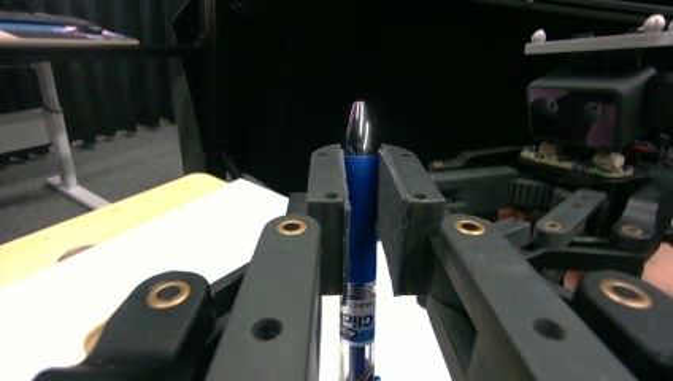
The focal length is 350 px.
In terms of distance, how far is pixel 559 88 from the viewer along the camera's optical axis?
0.166 m

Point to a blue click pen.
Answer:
(361, 215)

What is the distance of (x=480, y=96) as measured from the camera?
0.821m

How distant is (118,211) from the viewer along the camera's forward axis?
1.561 ft

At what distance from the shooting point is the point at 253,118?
1.255 metres

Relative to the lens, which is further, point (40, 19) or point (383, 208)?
point (40, 19)

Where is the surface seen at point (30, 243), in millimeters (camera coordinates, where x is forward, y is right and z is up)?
(399, -356, -62)

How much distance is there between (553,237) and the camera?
115 millimetres

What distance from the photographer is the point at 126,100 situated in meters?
2.132

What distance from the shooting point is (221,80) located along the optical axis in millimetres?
1273

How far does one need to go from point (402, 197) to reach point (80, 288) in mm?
378

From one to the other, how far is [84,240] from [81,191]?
1.417 meters

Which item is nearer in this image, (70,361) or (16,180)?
(70,361)

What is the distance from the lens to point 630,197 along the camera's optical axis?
5.09 inches

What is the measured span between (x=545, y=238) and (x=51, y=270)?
431 mm

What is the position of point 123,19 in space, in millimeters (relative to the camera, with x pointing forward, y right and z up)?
(1998, -1249, 1001)

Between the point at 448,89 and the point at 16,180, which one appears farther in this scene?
the point at 16,180

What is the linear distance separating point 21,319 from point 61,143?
59.46 inches
